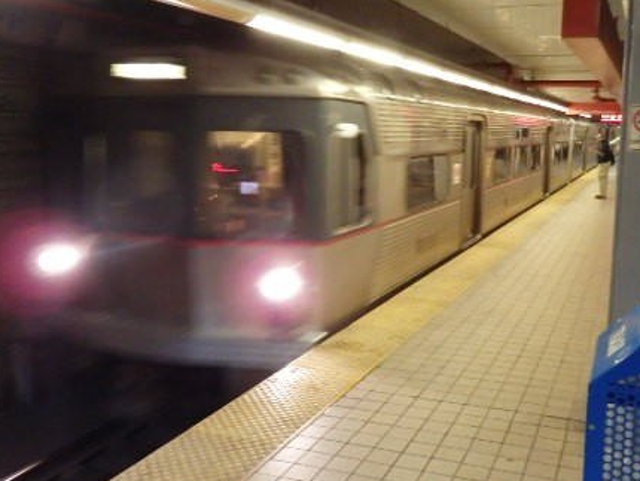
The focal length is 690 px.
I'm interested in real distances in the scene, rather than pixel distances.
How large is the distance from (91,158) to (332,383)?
8.73 feet

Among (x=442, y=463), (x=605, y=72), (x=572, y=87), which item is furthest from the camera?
(x=572, y=87)

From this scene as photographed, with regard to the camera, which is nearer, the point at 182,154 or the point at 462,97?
the point at 182,154

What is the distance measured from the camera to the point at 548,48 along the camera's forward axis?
35.3 feet

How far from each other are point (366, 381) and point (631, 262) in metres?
1.87

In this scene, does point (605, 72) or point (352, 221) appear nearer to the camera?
point (352, 221)

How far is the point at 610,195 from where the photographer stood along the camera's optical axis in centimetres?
1710

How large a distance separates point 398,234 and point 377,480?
361cm

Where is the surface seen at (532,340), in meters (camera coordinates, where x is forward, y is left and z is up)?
(5.48, -1.71, -0.80)

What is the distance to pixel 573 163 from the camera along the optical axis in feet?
70.5

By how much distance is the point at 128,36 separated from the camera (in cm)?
663

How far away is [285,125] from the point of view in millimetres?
4973

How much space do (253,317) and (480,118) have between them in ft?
18.3

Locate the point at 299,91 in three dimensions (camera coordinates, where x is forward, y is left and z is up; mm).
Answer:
(4928, 142, 1066)

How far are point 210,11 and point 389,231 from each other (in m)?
3.17

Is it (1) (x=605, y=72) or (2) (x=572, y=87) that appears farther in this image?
(2) (x=572, y=87)

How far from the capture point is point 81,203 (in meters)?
5.74

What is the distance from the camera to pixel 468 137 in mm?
9109

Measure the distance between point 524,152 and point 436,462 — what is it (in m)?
10.6

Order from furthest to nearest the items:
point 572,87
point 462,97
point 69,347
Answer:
point 572,87 → point 462,97 → point 69,347

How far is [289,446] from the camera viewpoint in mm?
3797

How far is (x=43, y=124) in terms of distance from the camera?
6284 mm

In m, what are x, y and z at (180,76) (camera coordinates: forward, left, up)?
(4.93, 0.98, 1.16)
